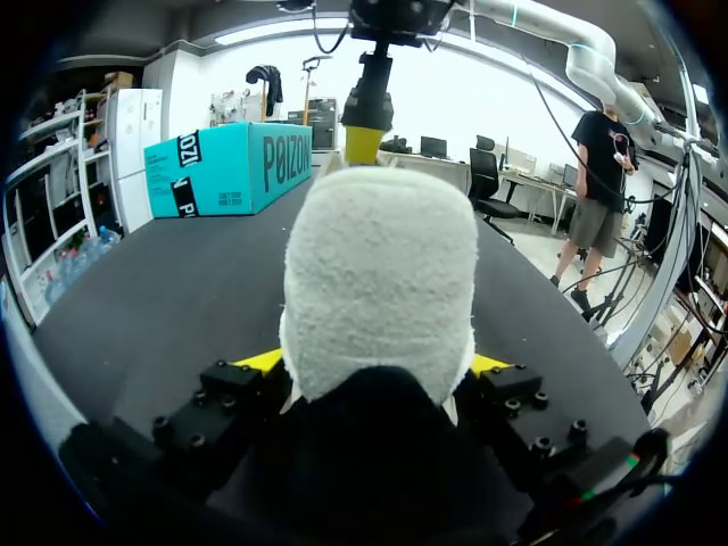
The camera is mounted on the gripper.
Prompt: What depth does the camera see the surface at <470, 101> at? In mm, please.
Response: 2479 millimeters.

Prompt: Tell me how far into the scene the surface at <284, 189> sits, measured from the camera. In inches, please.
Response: 19.0 inches.

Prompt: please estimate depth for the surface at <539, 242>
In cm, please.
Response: 252.2 centimeters.

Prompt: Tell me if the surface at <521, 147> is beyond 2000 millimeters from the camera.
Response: Yep.

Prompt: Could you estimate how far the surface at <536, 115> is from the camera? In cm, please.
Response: 249.9 centimeters.

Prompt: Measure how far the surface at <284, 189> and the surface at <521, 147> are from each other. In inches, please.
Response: 150.5 inches.

